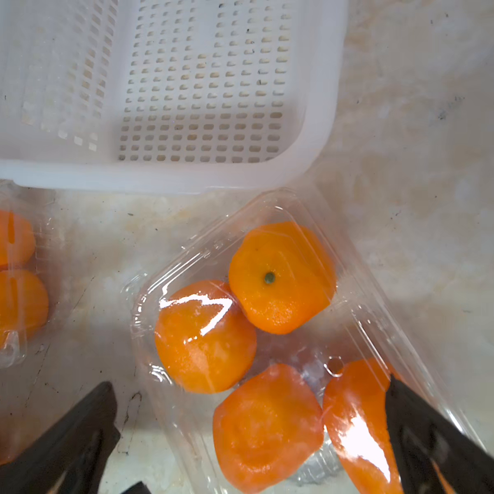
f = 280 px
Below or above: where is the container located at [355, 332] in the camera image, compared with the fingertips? Above.
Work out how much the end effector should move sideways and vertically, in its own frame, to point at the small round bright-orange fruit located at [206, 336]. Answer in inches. Left 1.1 inches, then down 2.0 inches.
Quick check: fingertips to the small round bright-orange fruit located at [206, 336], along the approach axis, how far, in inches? 3.2 inches.
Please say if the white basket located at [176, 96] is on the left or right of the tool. Left.
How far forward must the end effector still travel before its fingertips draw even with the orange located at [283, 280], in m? 0.093 meters.
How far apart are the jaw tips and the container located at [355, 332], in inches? 6.0 inches.
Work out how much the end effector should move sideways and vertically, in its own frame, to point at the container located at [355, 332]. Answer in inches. Right 3.4 inches, then down 2.7 inches.
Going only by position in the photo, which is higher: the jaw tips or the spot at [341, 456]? The jaw tips.
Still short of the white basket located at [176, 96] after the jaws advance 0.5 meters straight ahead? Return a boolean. False
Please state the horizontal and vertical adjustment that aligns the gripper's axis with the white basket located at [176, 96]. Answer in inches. Left 2.9 inches, then up 3.4 inches.
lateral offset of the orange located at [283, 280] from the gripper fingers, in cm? Right 2.4 centimeters.
